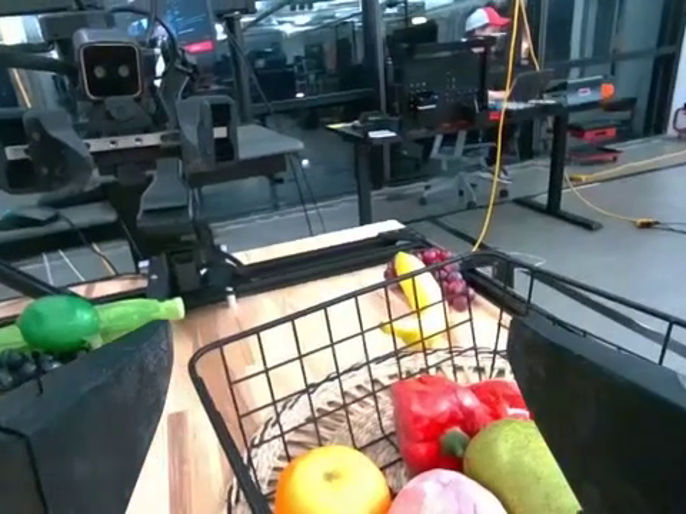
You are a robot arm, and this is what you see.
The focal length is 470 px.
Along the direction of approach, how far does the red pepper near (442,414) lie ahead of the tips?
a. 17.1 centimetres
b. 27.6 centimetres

a.

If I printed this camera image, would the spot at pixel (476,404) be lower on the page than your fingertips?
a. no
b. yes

b.

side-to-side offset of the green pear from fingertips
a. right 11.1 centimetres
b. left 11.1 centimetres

a.

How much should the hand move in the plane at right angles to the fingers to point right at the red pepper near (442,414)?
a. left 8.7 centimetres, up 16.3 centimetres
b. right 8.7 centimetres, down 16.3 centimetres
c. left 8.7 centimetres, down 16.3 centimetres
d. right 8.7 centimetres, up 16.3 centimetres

b.

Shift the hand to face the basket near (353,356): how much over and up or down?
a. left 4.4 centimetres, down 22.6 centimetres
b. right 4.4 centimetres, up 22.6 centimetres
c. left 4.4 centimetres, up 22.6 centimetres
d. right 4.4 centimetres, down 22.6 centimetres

d.

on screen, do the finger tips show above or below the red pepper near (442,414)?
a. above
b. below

a.

